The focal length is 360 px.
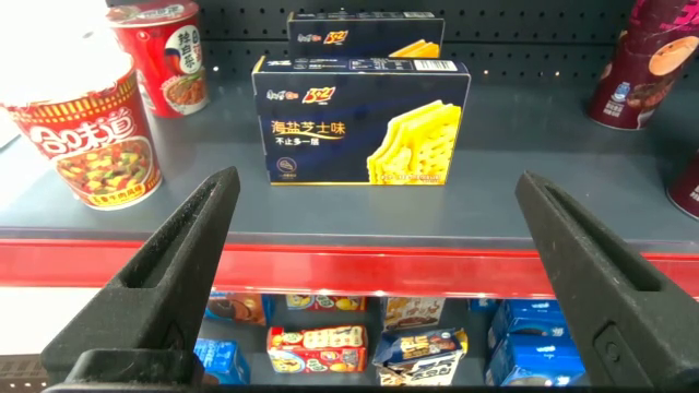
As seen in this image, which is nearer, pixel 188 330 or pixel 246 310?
pixel 188 330

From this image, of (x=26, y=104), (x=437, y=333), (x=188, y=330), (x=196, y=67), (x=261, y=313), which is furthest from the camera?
(x=261, y=313)

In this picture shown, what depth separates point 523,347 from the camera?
0.511 metres

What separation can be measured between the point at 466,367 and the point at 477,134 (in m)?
0.421

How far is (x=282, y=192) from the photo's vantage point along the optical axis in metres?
0.307

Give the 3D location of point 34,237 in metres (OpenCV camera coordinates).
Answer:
(-0.249, 0.027, 0.278)

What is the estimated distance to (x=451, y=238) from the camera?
0.881 ft

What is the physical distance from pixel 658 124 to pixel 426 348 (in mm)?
389

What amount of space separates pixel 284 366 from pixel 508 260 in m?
0.441

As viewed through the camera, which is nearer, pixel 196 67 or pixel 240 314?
pixel 196 67

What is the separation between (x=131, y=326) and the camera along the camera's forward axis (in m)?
0.068

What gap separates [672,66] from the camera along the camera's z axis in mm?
352

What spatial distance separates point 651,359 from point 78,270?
353 mm

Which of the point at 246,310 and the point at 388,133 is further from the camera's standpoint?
the point at 246,310

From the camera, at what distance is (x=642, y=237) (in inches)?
10.74

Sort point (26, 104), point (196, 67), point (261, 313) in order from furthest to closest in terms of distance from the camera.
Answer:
point (261, 313)
point (196, 67)
point (26, 104)

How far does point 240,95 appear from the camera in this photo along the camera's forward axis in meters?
0.459

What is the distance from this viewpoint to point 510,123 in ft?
1.314

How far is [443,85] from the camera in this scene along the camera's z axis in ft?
0.853

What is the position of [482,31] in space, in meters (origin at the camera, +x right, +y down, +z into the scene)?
(0.178, -0.230, 0.472)

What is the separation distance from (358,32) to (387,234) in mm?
233

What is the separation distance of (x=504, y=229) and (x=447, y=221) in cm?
4.3

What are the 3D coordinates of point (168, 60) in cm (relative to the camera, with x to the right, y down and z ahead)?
(-19.7, -15.5, 38.5)
